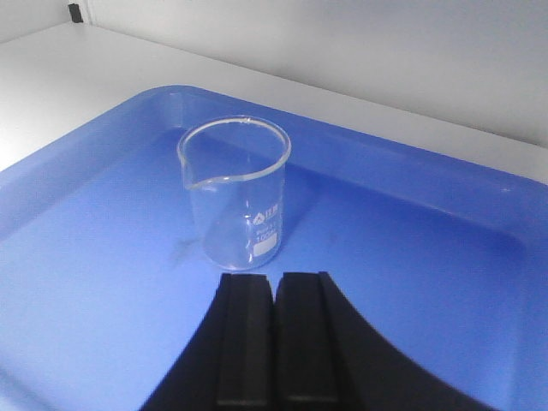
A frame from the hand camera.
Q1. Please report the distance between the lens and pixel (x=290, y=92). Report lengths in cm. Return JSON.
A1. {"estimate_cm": 44.0}

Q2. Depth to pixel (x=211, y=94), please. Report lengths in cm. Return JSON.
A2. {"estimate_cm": 35.8}

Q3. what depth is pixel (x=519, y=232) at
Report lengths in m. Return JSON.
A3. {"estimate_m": 0.268}

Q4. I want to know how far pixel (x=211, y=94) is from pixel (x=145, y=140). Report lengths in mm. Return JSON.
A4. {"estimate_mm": 68}

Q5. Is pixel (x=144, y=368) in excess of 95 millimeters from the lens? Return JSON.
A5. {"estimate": true}

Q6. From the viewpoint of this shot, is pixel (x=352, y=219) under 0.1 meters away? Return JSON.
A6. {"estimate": false}

